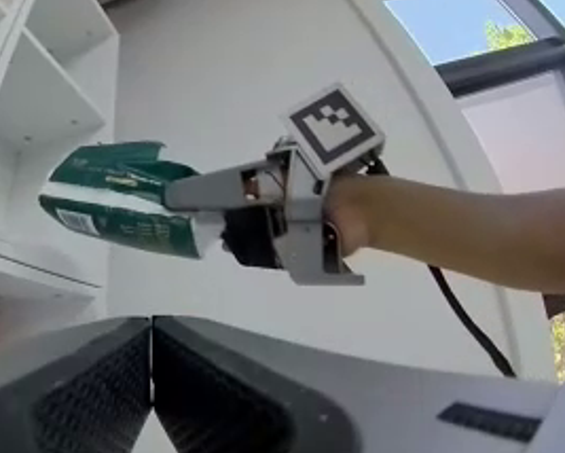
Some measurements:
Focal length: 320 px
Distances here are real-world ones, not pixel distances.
Q1. dist the spot at (445, 87) to the spot at (62, 157)?
A1. ~105.3 centimeters

Q2. Estimate how far from the lens the spot at (5, 276) is.
A2. ~27.8 centimeters

Q3. I want to know how far the spot at (235, 295) is from the camera.
A3. ~80.8 centimeters

Q4. Estimate how far from the lens the spot at (432, 34) is.
A4. ~150.4 centimeters

Q5. Is the spot at (62, 157) in front of the spot at (445, 87), as seen from the camera? Reply YES or NO.
A5. YES

Q6. If you measured straight from the spot at (5, 276) to the spot at (235, 295) with a ruler, what would you get?
A6. ~57.3 centimeters

